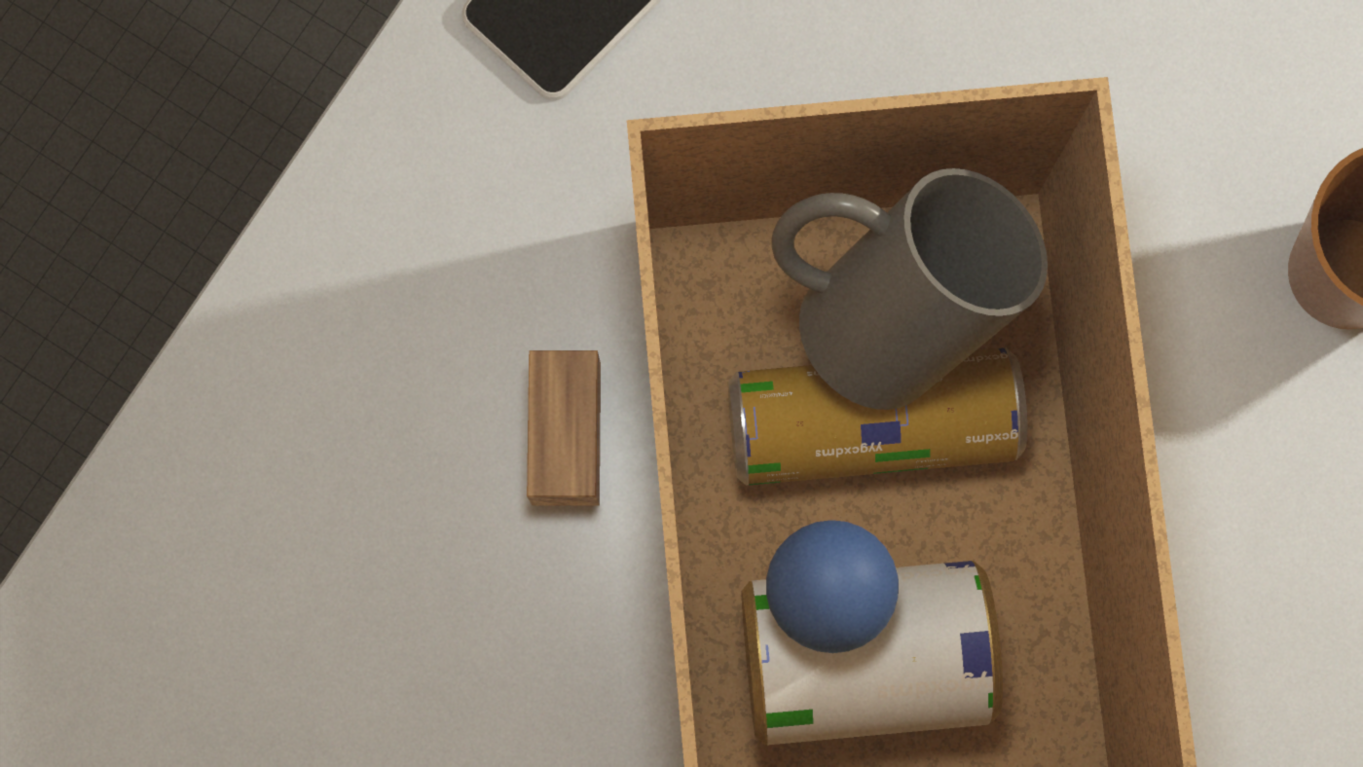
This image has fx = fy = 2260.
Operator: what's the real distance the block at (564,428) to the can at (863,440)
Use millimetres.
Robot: About 138 mm.
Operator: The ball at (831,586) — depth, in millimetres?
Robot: 943 mm from the camera.
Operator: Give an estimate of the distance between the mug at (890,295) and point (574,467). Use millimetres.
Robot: Somewhere around 183 mm.
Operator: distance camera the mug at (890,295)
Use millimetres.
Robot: Roughly 952 mm.
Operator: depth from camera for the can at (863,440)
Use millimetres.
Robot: That's 1030 mm.
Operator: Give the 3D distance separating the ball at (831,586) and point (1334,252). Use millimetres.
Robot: roughly 329 mm
